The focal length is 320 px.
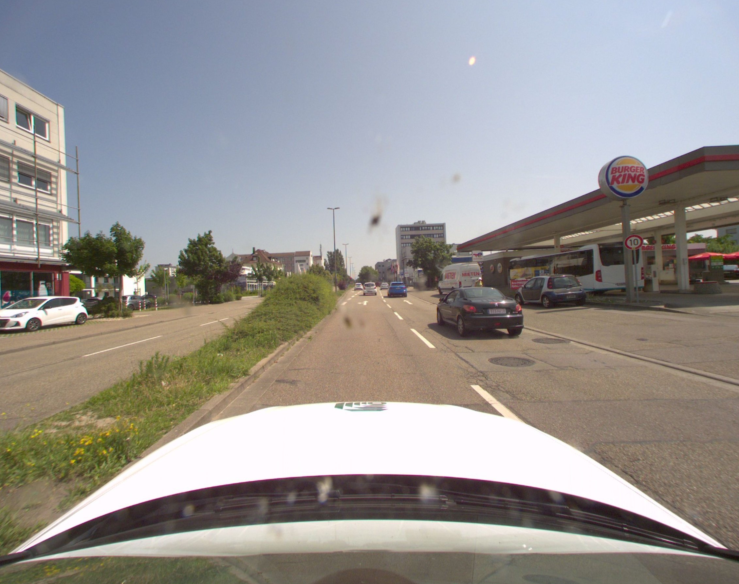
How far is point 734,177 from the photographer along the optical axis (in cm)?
1410

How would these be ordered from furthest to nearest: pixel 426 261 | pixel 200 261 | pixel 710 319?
1. pixel 426 261
2. pixel 200 261
3. pixel 710 319

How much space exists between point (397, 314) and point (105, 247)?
676 inches

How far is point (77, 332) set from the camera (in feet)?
42.1

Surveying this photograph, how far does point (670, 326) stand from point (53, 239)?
3077cm

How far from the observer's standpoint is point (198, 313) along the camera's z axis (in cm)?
2151

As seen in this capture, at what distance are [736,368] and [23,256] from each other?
2925 cm

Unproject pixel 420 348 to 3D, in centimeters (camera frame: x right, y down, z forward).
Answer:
(113, 127, 731)

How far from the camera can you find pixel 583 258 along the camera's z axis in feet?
64.5

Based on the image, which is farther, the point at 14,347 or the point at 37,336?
the point at 37,336

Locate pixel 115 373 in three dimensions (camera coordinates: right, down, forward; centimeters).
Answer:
(-483, 152, 588)

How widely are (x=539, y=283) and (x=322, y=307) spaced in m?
10.5

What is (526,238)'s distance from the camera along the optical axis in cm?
3236

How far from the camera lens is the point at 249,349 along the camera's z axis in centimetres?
631

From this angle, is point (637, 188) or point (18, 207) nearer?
point (637, 188)

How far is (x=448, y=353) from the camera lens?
6.78m

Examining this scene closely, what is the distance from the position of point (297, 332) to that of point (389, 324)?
401 cm

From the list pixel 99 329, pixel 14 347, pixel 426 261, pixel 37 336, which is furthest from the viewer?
pixel 426 261

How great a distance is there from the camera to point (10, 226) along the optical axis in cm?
1748

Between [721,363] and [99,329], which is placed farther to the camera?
[99,329]

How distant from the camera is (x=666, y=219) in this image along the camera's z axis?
26602mm

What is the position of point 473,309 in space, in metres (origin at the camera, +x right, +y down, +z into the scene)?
(2.63, 0.44, 8.20)

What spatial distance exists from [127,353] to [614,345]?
460 inches
